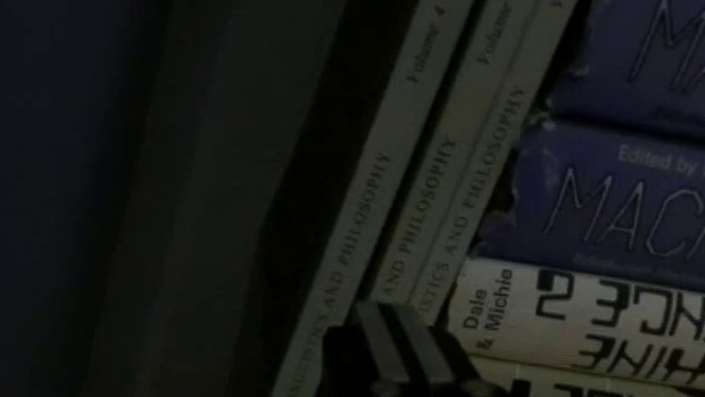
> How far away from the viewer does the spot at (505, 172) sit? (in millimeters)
Estimated at 198 millimeters.
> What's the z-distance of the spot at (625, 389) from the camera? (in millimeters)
The depth is 224 millimeters.
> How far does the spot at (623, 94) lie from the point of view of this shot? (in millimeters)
Around 193 millimeters.
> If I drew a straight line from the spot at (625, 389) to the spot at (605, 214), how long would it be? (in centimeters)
approx 5.4 centimeters
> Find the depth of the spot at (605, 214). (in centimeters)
The camera is 20.4 centimeters from the spot at (605, 214).
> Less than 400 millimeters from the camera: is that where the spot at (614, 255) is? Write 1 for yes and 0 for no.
1
